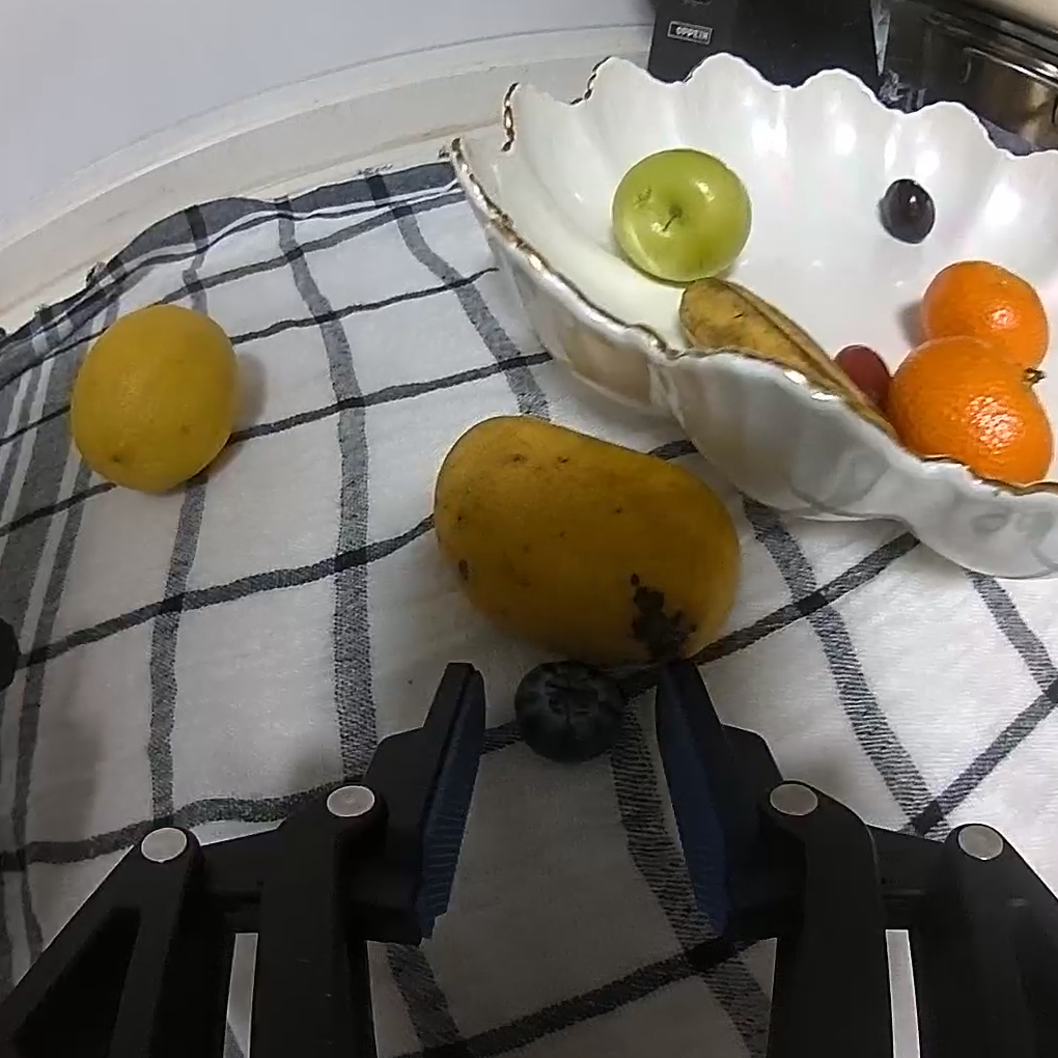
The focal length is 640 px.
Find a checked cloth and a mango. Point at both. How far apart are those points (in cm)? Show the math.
Checked cloth: at (187, 707), depth ~ 13.1 cm
Mango: at (590, 549), depth ~ 11.5 cm
Gap in the image plane ~ 10.5 cm
Depth gap = 13.1 - 11.5 = 1.6 cm
Distance = sqrt(gap in the image plane**2 + depth gap**2) = sqrt(10.5**2 + 1.6**2) = 10.6 cm
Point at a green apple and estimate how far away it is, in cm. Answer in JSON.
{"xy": [676, 206], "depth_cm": 19.1}
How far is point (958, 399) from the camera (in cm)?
12.6
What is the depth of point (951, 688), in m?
0.127
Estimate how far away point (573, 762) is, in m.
0.120
